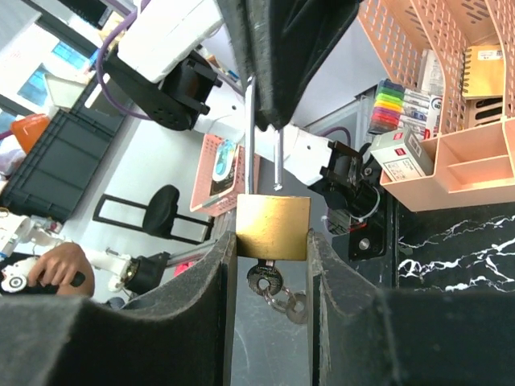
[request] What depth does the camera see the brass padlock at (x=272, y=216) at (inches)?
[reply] 5.5
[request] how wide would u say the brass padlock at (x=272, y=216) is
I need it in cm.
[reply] 2.9
